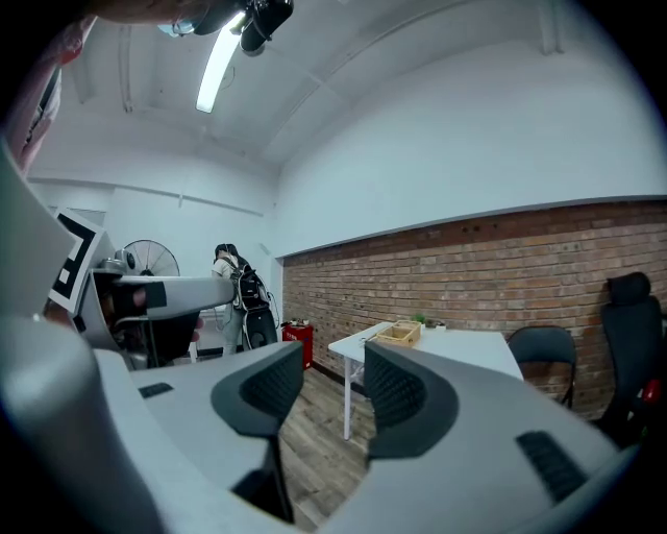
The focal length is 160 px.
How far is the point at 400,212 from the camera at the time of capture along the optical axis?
98.3cm

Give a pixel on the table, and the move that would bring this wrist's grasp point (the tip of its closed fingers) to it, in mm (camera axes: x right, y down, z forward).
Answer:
(463, 347), offset (602, 333, 436)

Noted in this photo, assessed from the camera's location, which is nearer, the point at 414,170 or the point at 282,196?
the point at 414,170

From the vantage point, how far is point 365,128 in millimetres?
1245

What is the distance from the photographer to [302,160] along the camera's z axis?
201.1 cm

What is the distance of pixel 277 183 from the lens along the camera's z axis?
2.505 m

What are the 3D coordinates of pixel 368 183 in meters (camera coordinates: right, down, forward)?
(0.291, -0.660, 1.192)

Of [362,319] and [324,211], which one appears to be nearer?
[362,319]

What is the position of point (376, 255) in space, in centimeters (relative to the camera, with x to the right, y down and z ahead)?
(35.5, -6.8, 124.3)

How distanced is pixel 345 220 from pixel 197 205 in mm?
2012

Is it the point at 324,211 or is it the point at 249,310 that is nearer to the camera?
the point at 249,310

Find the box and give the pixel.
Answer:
[401,335]

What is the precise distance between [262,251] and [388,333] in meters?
2.115

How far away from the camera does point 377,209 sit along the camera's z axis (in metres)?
1.115

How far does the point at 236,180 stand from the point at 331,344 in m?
2.582

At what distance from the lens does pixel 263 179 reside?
232.6cm

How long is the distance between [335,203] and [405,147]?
2.558 feet

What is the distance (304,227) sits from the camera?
1.776 m

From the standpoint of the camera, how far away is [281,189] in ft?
7.786
